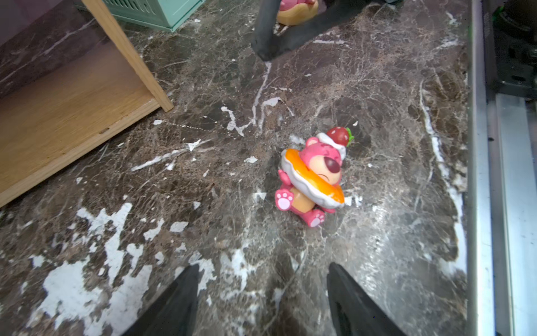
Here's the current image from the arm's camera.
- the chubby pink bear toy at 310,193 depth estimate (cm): 12.0
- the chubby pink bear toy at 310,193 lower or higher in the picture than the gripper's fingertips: higher
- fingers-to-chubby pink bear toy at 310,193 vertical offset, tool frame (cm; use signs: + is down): -2.0
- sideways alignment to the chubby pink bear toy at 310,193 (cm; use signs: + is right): 3.1
